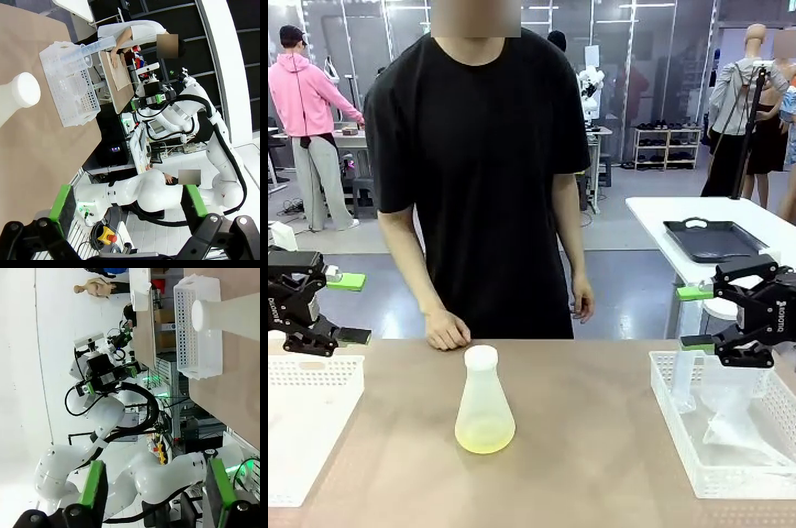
**Question:** Check which of the flask seen at (244, 317) and the spot at (123, 275) is farther from the camera.
**Answer:** The spot at (123, 275).

**Question:** Check which of the spot at (47, 401) and the spot at (2, 503) is farther from the camera.
**Answer:** The spot at (47, 401).

**Question:** Check which of the spot at (170, 428) and the spot at (38, 446) is farther from the camera.
**Answer:** The spot at (38, 446).

